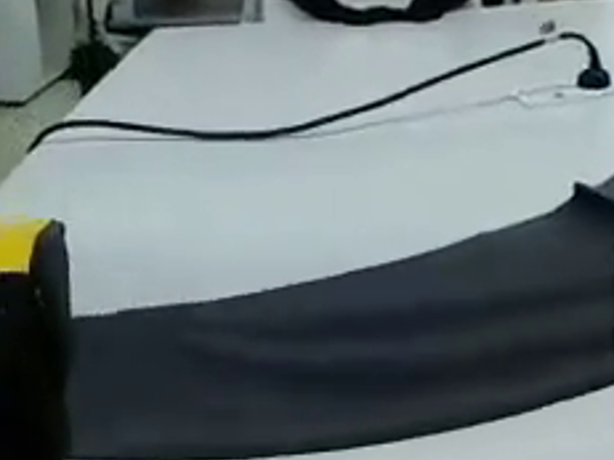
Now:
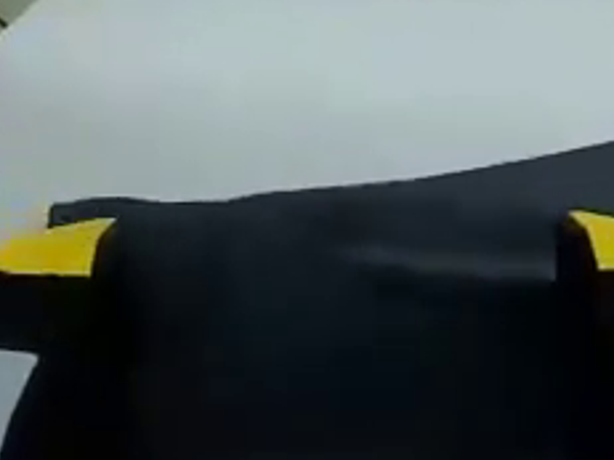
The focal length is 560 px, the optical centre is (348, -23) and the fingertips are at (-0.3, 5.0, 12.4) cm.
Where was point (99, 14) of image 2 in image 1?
[42, 205]
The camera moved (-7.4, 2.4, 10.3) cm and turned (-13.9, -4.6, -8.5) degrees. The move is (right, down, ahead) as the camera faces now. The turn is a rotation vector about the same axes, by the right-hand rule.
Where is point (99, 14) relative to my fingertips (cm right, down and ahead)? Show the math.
Same point in image 1: (42, 205)
Lens distortion: too large to triangulate
Estimated depth ≈ 24.9 cm
Right of the camera ≈ -11.9 cm
Down from the camera ≈ 1.8 cm
From the fingertips = (right, down, depth) − fingertips = (-11.9, 1.8, 24.9) − (-0.3, 5.0, 12.4) = (-11.6, -3.2, 12.5) cm
Between the fingers? no
